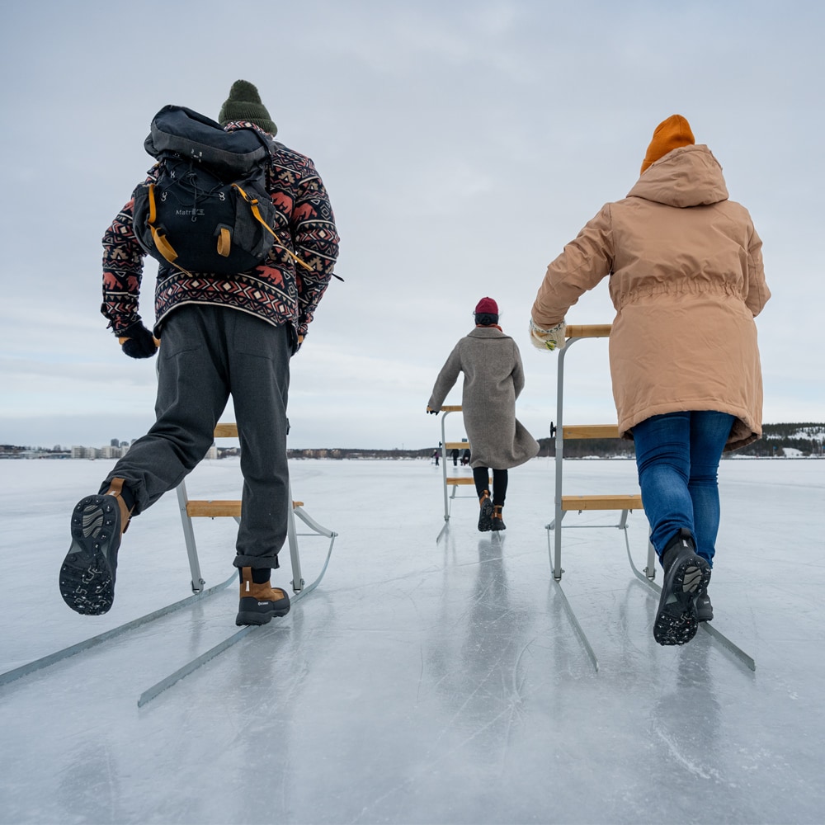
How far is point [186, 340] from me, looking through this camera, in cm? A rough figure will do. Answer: roughly 217 centimeters
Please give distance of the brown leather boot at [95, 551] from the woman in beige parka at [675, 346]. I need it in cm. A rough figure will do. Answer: roughly 168 centimeters
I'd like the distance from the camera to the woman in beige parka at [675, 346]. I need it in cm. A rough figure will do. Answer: roughly 206 centimeters
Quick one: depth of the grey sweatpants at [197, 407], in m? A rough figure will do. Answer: roughly 2.16 meters
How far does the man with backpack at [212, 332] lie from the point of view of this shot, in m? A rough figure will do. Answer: roughly 2.18 meters
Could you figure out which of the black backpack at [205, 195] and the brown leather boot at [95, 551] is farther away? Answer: the black backpack
